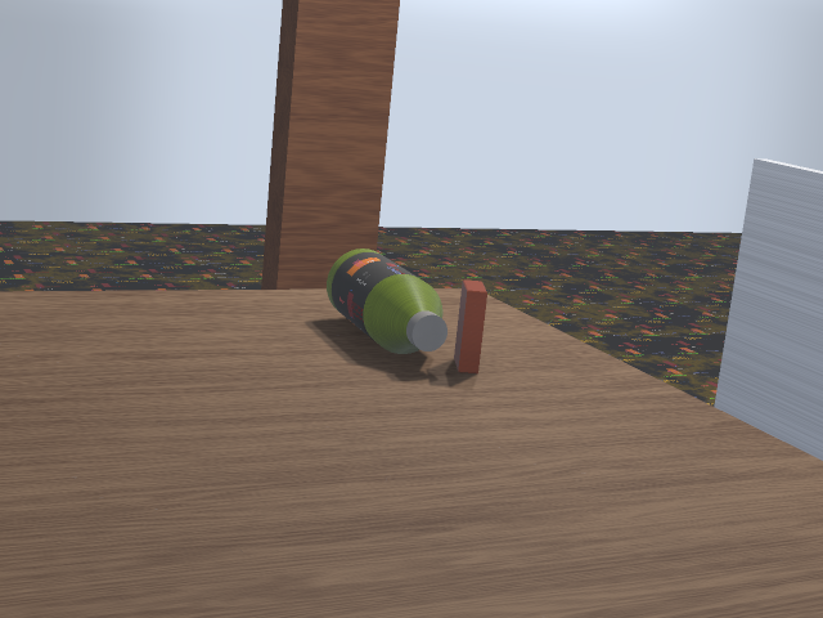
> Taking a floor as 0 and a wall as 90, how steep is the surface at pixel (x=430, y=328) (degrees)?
90 degrees
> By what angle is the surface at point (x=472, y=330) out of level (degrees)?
90 degrees
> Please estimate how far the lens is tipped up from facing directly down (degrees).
77 degrees
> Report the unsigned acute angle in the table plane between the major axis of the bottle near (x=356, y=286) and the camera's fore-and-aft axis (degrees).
22 degrees
